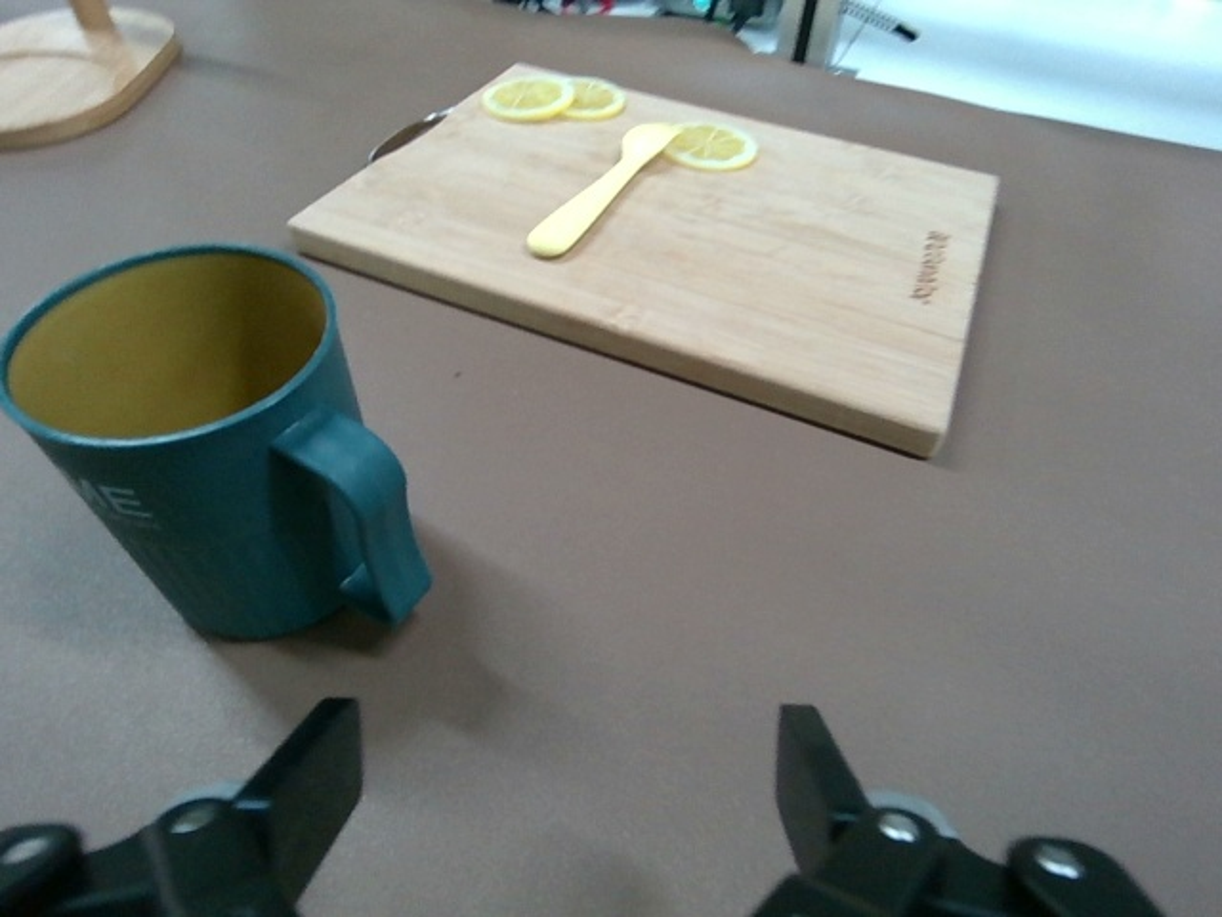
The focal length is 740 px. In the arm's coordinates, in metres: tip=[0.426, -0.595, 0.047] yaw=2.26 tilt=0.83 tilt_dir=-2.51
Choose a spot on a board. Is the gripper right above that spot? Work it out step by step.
Board: at (802, 268)
Going straight down, the gripper lands at: (571, 824)
Offset right in the image ≈ 0.107 m
Offset up in the image ≈ 0.253 m
Image right, in the arm's axes = (cos(yaw), sin(yaw)) = (cos(2.26), sin(2.26)) = (-0.636, 0.772)
Image up, in the arm's axes = (-sin(yaw), cos(yaw)) = (-0.772, -0.636)
Move = offset right × image right + offset up × image up = 0.107 × (-0.636, 0.772) + 0.253 × (-0.772, -0.636) = (-0.263, -0.078) m
New position = tip + move = (0.426, -0.595) + (-0.263, -0.078) = (0.163, -0.673) m
Length of the move = √((-0.263)² + (-0.078)²) = 0.274 m
Lined up (within 0.02 m)? 0.274 ≥ 0.02, so no
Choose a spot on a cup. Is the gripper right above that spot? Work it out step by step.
Cup: at (191, 459)
Going straight down, the gripper lands at: (571, 824)
Offset right in the image ≈ -0.091 m
Offset up in the image ≈ 0.054 m
Image right, in the arm's axes = (cos(yaw), sin(yaw)) = (cos(2.26), sin(2.26)) = (-0.636, 0.772)
Image up, in the arm's axes = (-sin(yaw), cos(yaw)) = (-0.772, -0.636)
Move = offset right × image right + offset up × image up = -0.091 × (-0.636, 0.772) + 0.054 × (-0.772, -0.636) = (0.016, -0.105) m
New position = tip + move = (0.426, -0.595) + (0.016, -0.105) = (0.442, -0.700) m
Length of the move = √(0.016² + (-0.105)²) = 0.106 m
Lined up (within 0.02 m)? 0.106 ≥ 0.02, so no
